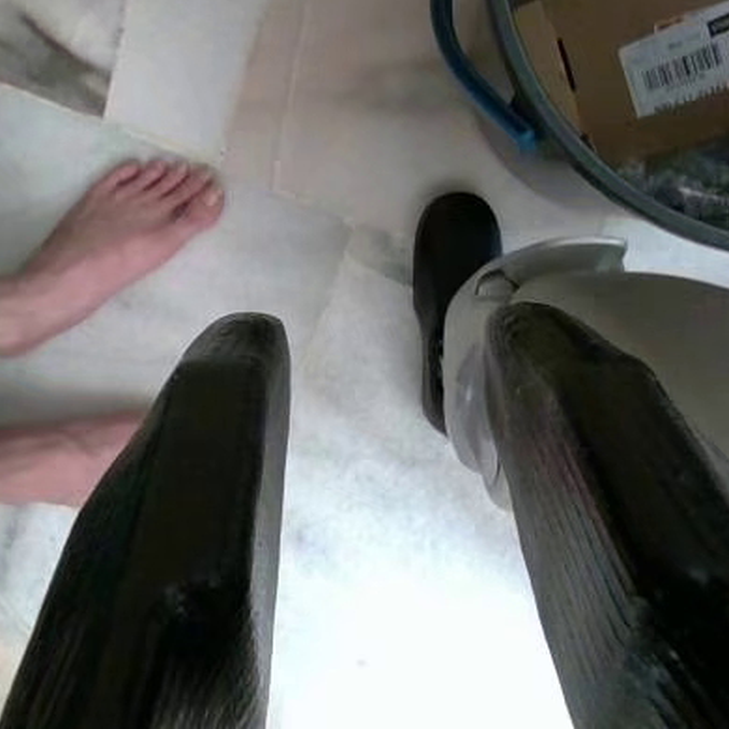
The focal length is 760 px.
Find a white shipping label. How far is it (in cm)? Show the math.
Position in the image: (726, 45)
Endpoints: (694, 13), (720, 91)
Size in pixels = √((720 − 694)² + (91 − 13)²) = 82 px
Actual size ≈ 5.0 cm
Distance = focal length × actual size ÷ size in pixels = 760 × 5.0 ÷ 82 = 46.3 cm
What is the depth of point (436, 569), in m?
0.64
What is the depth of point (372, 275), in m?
0.64
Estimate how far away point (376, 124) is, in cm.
63.0
